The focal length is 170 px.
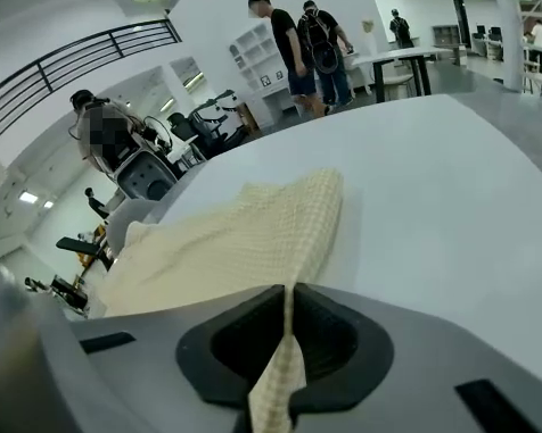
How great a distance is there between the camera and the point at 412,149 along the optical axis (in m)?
0.173

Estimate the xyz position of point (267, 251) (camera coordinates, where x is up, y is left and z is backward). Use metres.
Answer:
(-0.033, 0.004, -0.162)

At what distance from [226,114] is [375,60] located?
130.31 inches

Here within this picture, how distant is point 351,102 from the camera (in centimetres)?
234.6

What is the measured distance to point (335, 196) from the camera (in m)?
0.167

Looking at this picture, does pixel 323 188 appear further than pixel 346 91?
No

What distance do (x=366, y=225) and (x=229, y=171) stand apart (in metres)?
0.362

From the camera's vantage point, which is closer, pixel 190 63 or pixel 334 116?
pixel 334 116

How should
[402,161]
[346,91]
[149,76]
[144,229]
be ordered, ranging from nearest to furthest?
[402,161]
[144,229]
[346,91]
[149,76]

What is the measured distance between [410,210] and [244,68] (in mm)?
4220

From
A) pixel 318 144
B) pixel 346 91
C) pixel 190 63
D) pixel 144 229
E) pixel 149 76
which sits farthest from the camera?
pixel 190 63

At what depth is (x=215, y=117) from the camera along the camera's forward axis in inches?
121.27

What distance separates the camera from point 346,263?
0.136 m

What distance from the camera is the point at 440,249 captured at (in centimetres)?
9.7

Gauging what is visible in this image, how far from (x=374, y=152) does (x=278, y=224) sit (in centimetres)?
17.3

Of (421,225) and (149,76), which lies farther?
(149,76)

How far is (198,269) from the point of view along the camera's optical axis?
0.198m

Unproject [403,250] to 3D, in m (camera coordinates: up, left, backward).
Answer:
(-0.030, -0.105, -0.115)

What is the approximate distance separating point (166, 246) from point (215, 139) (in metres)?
2.728

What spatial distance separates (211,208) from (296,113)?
142.56 inches

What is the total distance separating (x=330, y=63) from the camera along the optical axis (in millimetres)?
1858

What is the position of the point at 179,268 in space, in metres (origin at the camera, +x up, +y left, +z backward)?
(-0.070, 0.121, -0.215)

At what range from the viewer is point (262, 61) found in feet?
8.937
